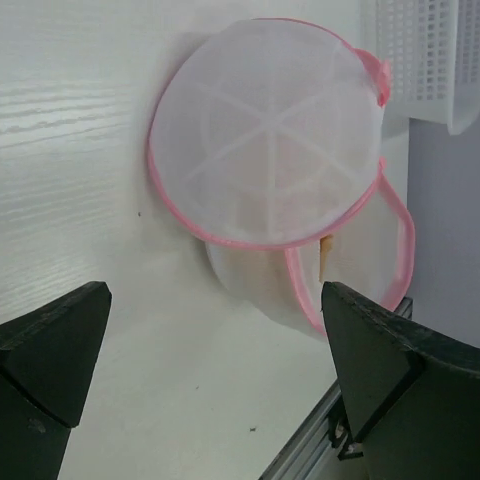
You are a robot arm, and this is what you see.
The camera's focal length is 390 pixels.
Is the lid at pixel x=265, y=134 still farther away than 20 centimeters along the line the tool tip is pointing?
no
how much do we shift the wrist sideways to center the fingers on the lid at pixel x=265, y=134
Reply in plain English.
My estimate is 2.9 centimeters to the right.
